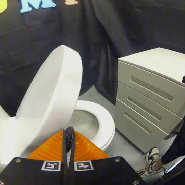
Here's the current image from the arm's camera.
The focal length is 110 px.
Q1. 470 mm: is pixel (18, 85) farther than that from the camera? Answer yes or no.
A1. yes

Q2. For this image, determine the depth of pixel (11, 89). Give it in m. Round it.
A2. approx. 0.80 m

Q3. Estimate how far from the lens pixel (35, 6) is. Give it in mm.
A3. approx. 604 mm

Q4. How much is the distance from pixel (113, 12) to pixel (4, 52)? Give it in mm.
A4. approx. 1095 mm

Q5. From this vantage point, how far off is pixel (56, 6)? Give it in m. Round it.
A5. approx. 0.71 m

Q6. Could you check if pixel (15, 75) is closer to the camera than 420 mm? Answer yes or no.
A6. no

